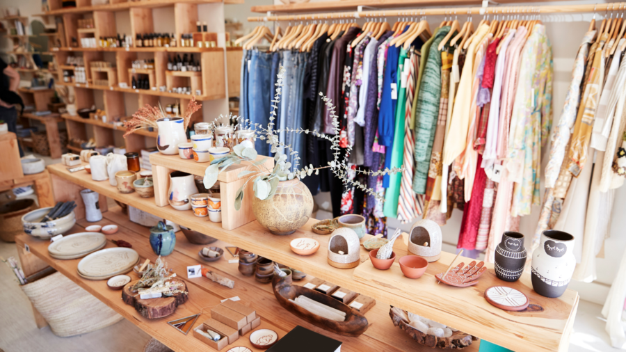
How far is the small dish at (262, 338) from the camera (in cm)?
146.2
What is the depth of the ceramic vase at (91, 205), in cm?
251.8
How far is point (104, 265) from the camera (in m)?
1.988
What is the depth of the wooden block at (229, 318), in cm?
150.1
